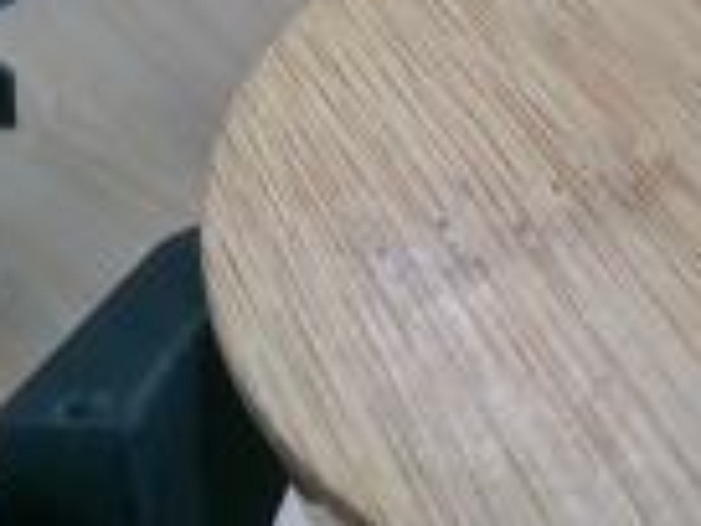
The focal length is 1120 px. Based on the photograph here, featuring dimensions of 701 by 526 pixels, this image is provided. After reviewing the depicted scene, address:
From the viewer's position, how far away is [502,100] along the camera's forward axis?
0.081 meters

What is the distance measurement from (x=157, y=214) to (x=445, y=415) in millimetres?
396

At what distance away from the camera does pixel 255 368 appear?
0.070 metres

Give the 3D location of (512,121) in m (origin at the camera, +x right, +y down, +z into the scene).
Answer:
(0.012, -0.010, 0.080)

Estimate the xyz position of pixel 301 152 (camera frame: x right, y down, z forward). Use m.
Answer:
(-0.003, -0.008, 0.081)

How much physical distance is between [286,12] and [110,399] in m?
0.471

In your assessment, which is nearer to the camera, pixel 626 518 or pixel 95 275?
pixel 626 518

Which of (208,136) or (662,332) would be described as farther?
(208,136)

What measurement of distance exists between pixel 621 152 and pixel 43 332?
0.372 metres

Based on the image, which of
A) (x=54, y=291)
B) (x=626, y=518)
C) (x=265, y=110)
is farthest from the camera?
(x=54, y=291)

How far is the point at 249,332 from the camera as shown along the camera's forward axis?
0.237ft

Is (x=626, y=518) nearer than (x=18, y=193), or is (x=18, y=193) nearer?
(x=626, y=518)

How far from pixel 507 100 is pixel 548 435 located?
0.028 metres

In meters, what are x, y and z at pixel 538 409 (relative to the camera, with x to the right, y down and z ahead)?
(0.011, 0.009, 0.065)

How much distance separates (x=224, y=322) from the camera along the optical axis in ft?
0.239

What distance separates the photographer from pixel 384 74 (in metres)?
0.085

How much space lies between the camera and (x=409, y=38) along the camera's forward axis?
3.41 inches

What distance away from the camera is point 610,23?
0.278 feet

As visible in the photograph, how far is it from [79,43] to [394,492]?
497 mm

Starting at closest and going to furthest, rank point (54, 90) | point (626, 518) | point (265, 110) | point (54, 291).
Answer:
point (626, 518)
point (265, 110)
point (54, 291)
point (54, 90)

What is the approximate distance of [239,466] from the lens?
0.292 feet

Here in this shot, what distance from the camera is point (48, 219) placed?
0.461 meters
